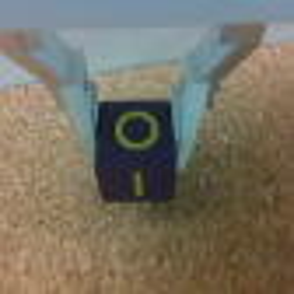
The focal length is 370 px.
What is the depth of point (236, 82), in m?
0.251
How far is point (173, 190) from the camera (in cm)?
18.8
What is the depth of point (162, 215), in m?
0.206
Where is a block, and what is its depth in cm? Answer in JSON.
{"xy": [134, 155], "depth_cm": 16.7}
